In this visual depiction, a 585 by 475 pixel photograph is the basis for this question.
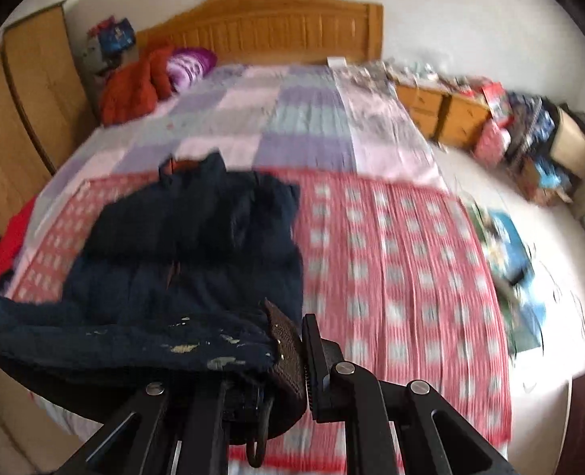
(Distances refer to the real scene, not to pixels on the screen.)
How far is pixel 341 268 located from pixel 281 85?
118.8 cm

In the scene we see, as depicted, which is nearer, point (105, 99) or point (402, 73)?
point (105, 99)

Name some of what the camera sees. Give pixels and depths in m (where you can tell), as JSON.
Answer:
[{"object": "red check blanket", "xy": [409, 275], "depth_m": 0.469}, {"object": "orange coat", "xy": [136, 87], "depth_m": 1.083}, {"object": "headboard", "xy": [265, 31]}, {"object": "purple pillow", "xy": [190, 65], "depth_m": 1.259}, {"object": "bed", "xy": [297, 107], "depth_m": 0.989}]

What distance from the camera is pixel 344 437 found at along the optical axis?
0.284 metres

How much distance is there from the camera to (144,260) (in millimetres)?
447

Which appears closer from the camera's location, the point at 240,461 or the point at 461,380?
the point at 240,461

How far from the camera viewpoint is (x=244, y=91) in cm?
117.7

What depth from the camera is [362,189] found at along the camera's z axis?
2.087ft

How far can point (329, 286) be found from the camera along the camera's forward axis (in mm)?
454

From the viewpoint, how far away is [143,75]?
3.525ft

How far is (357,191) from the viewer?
0.628m

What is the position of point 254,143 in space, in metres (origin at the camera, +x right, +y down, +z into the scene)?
(-0.128, -0.325, 0.797)

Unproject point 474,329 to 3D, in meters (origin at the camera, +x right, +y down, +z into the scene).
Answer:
(0.384, 0.185, 0.386)

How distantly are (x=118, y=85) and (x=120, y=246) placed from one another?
4.703 ft

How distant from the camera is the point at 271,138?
2.663 ft

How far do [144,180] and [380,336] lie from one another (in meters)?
0.821

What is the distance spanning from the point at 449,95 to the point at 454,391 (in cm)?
187.9

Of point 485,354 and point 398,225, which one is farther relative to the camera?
point 398,225
